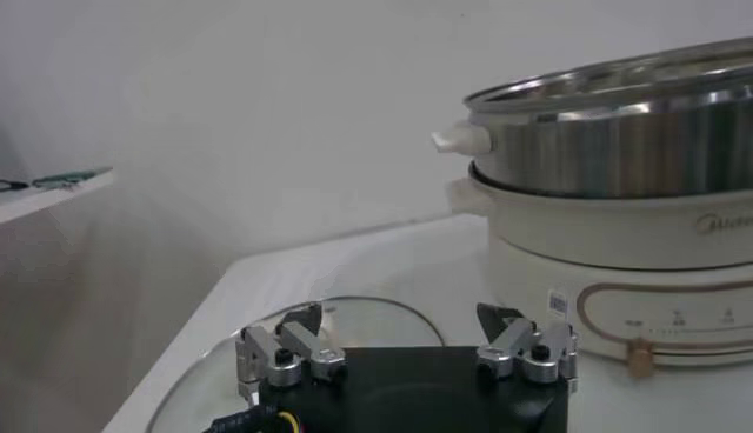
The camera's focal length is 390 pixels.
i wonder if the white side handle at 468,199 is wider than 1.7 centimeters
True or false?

true

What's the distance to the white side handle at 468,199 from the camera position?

373 millimeters

